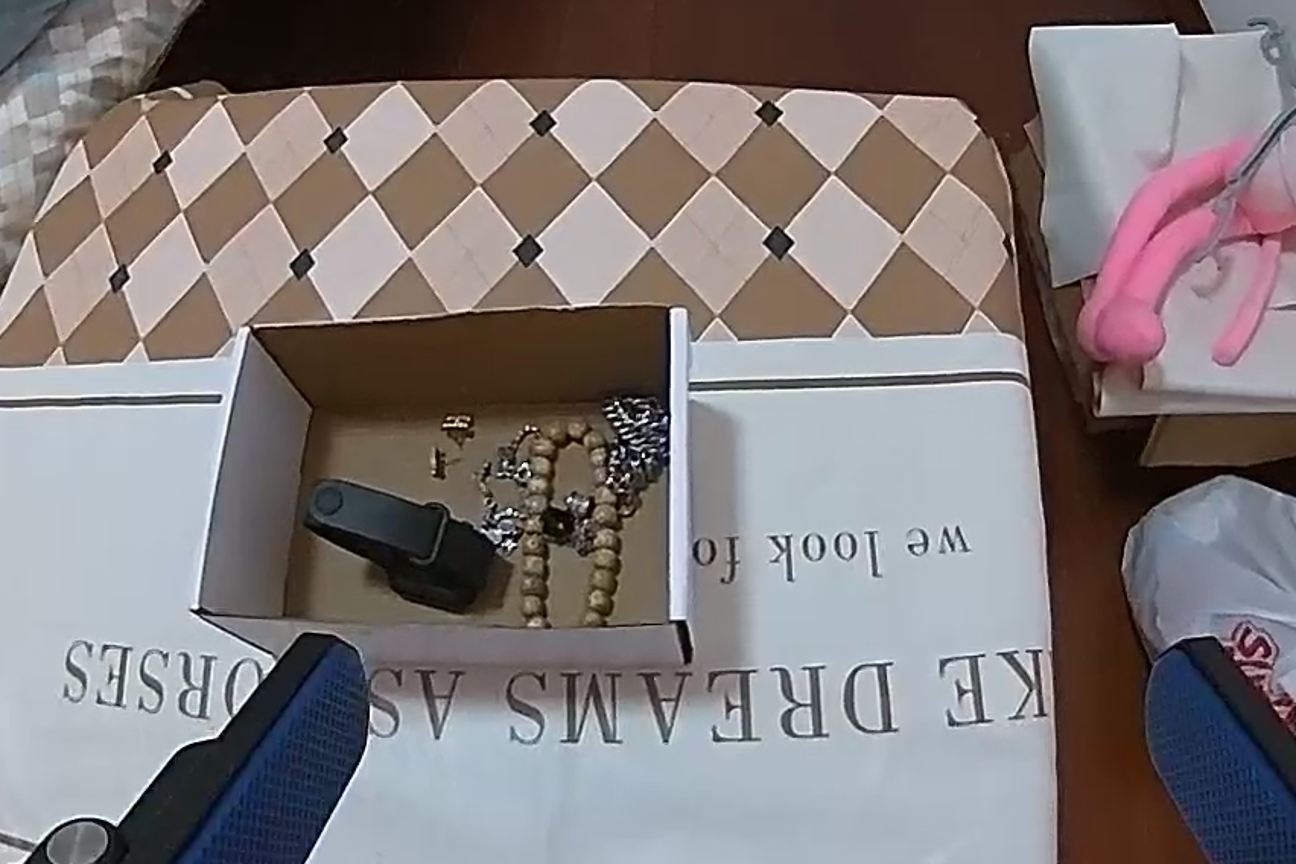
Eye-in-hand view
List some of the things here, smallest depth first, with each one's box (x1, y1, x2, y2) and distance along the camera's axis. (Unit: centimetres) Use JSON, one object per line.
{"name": "black watch", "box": [301, 479, 499, 613], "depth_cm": 32.7}
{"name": "silver chain jewelry", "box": [478, 394, 668, 558], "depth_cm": 38.7}
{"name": "wooden bead bracelet", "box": [517, 418, 622, 628], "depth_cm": 38.8}
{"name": "white cardboard box", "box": [192, 306, 692, 668], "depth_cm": 39.9}

